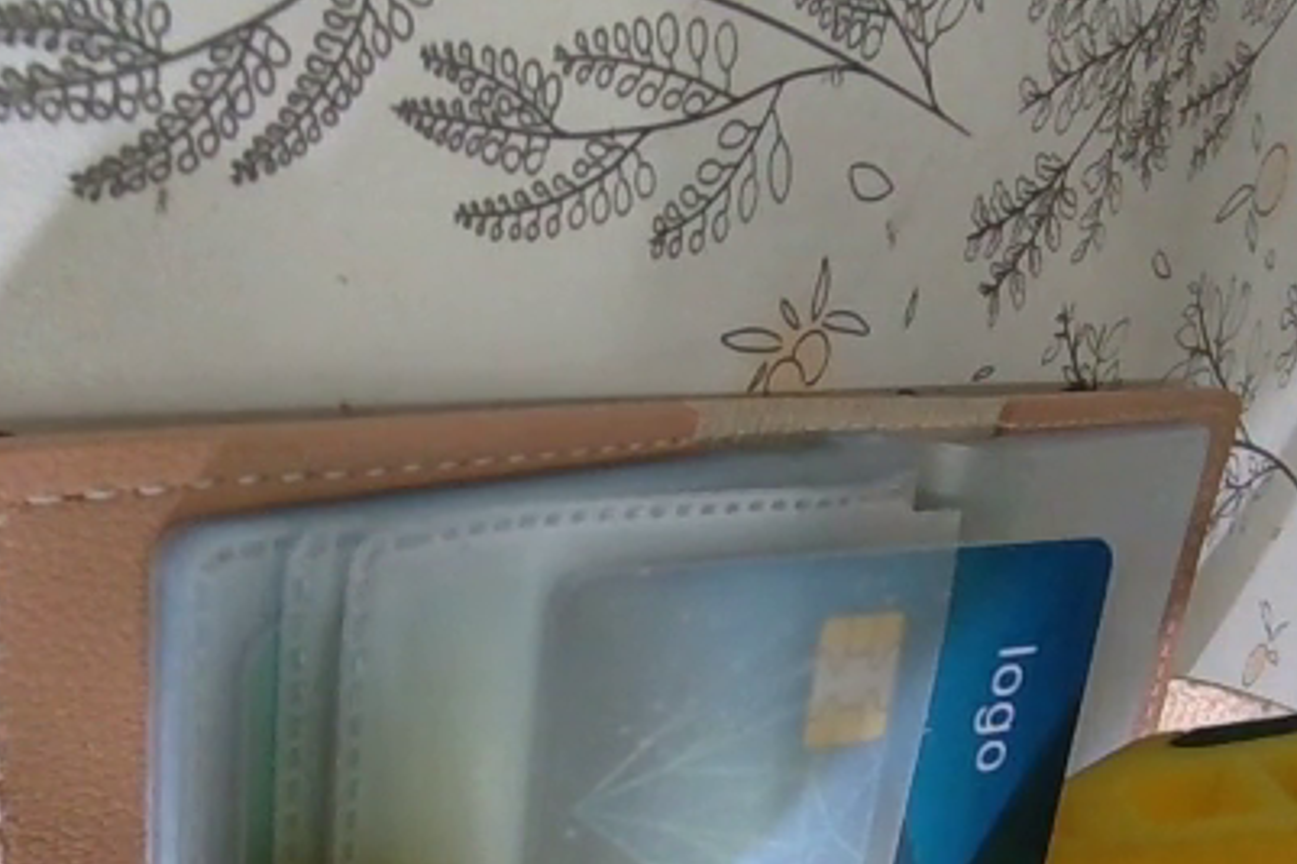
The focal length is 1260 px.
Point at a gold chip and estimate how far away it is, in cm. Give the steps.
Position in the image: (855, 642)
Opposite edges: (842, 747), (864, 616)
Apparent span = √((864 - 842)² + (747 - 616)²) = 133 px
Physical span ≈ 1.1 cm
Distance from the camera = focal length × physical span / apparent span = 1260 × 1.1 / 133 = 10.4 cm
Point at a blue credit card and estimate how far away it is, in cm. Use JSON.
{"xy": [1030, 600], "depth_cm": 10.8}
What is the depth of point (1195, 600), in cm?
18.7
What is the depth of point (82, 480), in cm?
6.9
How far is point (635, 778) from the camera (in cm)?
9.5
